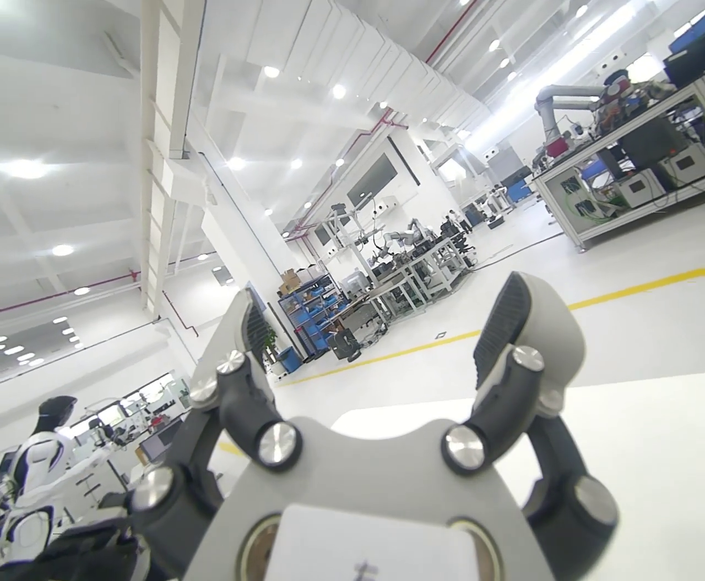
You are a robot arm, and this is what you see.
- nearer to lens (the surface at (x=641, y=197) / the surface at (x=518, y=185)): surface at (x=641, y=197)
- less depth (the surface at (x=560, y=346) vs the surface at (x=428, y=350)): surface at (x=560, y=346)
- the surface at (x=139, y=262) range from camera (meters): 6.3
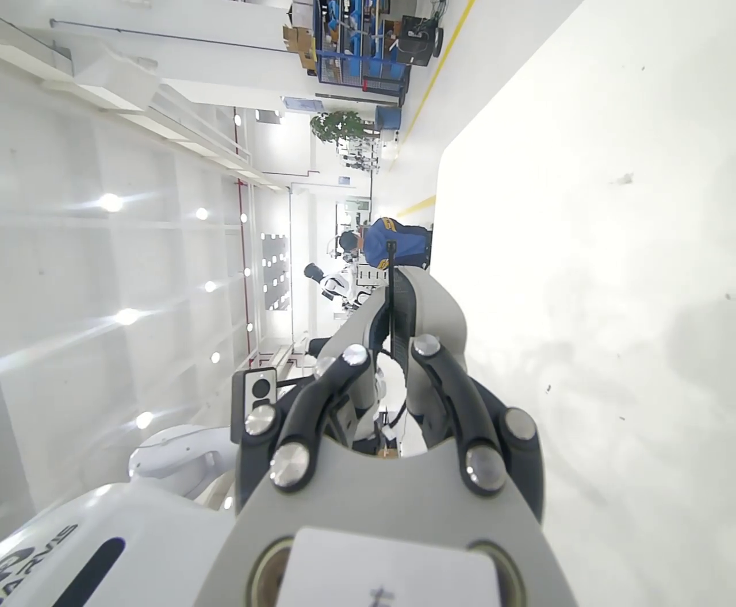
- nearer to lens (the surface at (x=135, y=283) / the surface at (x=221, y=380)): surface at (x=135, y=283)
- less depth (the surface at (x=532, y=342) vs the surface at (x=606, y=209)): surface at (x=606, y=209)
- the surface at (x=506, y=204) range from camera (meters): 0.4
